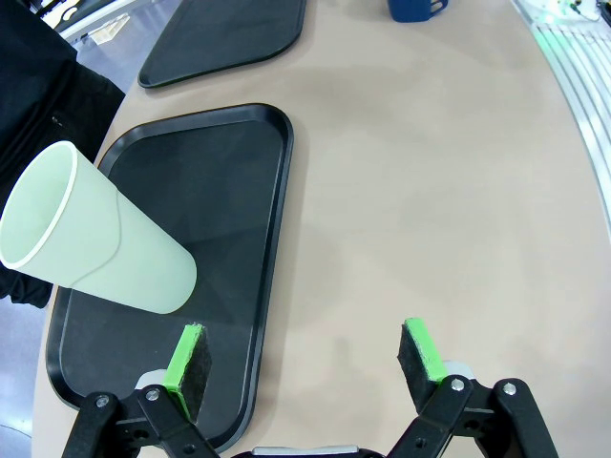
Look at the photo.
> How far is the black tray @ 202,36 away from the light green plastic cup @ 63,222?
0.444 m
